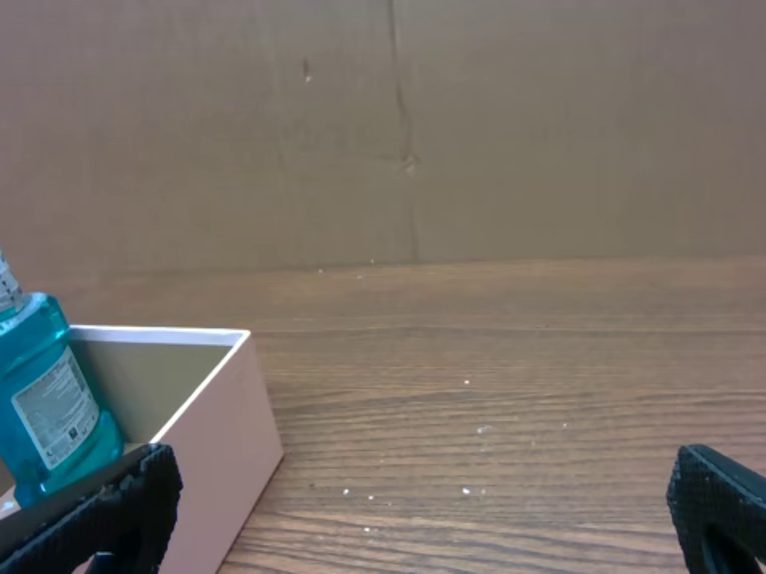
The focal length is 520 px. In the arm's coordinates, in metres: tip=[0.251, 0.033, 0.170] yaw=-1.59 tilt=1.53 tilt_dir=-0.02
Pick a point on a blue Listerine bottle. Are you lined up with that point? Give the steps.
Blue Listerine bottle: at (8, 369)
Going straight down, the gripper lands: below the picture
Offset right in the picture ≈ -0.235 m
Offset up in the picture ≈ 0.164 m
Picture right, in the arm's axes = (cos(yaw), sin(yaw)) = (cos(-1.59), sin(-1.59)) = (-0.019, -1.000)
Picture up, in the arm's axes = (-sin(yaw), cos(yaw)) = (1.000, -0.019)
Move = offset right · picture right + offset up · picture up = -0.235 · (-0.019, -1.000) + 0.164 · (1.000, -0.019) = (0.168, 0.232) m
Goal = tip + move = (0.251, 0.033) + (0.168, 0.232) = (0.419, 0.265) m
Distance to move = √(0.168² + 0.232²) = 0.286 m
Lined up (within 0.02 m)? 0.286 ≥ 0.02, so no
